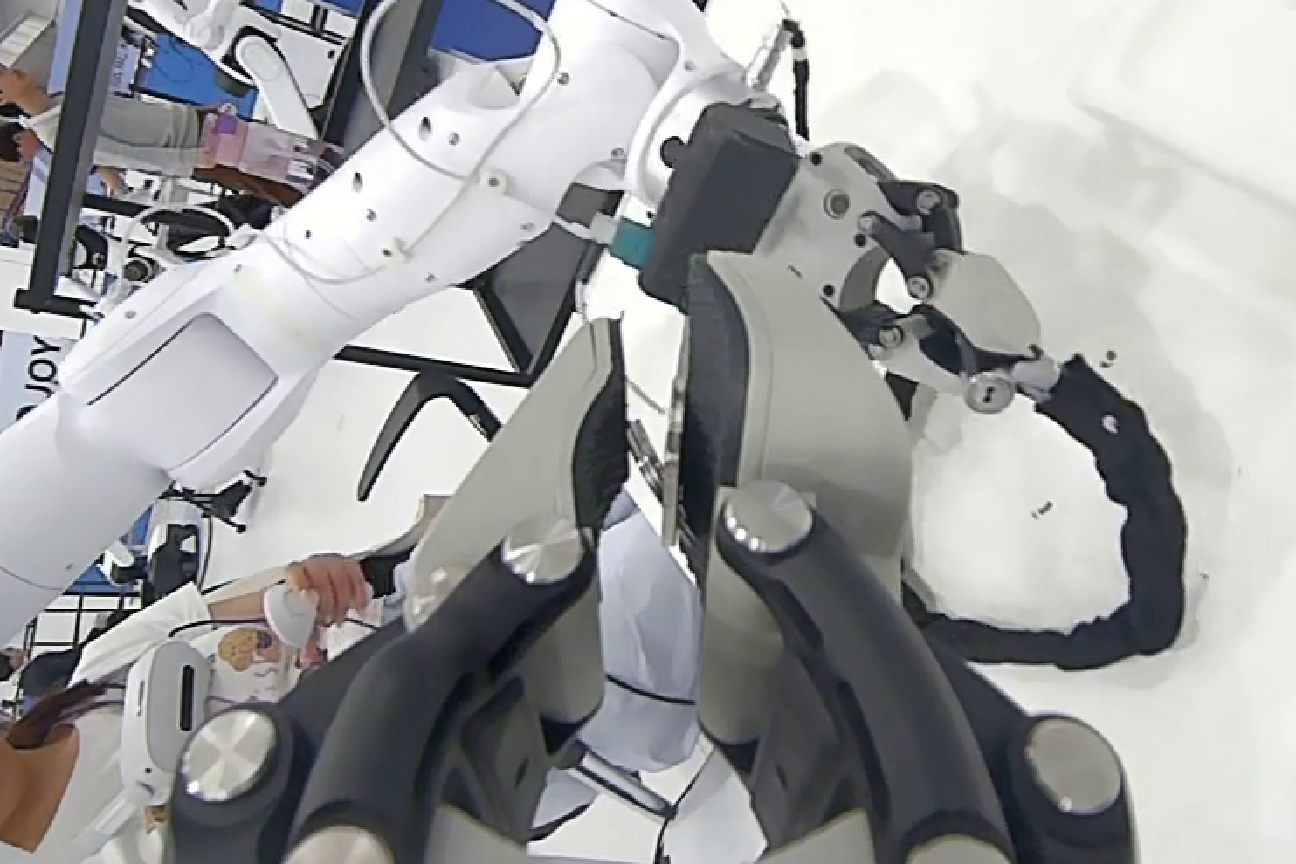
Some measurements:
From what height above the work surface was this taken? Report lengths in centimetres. 40.1
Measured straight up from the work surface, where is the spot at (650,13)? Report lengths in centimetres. 20.8
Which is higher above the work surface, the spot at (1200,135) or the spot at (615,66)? spot at (615,66)
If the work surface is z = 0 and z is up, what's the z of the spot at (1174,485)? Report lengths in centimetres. 0.0
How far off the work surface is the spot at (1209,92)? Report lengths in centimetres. 3.6
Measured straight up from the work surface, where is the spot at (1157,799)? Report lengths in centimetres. 0.0
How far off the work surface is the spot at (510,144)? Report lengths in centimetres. 24.4
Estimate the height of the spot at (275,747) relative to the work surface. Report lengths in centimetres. 38.0
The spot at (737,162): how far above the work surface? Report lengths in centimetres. 23.8
